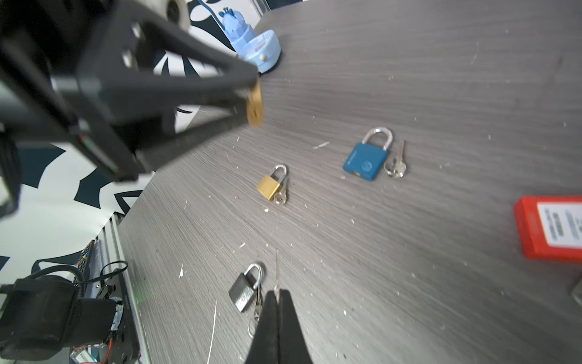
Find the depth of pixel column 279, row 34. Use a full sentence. The range from the camera to pixel column 279, row 34 is 51 cm.
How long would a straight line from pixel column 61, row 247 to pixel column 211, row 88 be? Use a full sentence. The 3D distance between pixel column 61, row 247 and pixel column 211, row 88 comes to 72 cm.
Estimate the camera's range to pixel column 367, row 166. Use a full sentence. The range from the camera to pixel column 367, row 166 is 23 cm.
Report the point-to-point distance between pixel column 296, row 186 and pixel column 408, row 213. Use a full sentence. Pixel column 296, row 186 and pixel column 408, row 213 are 13 cm apart.
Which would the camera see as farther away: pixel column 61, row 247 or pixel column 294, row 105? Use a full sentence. Out of pixel column 61, row 247 and pixel column 294, row 105, the one further from the camera is pixel column 61, row 247.
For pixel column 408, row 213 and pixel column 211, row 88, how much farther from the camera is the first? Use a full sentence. The front-to-back separation from pixel column 211, row 88 back to pixel column 408, row 213 is 9 cm.
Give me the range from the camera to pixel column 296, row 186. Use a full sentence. The camera sees pixel column 296, row 186 at a depth of 28 cm.
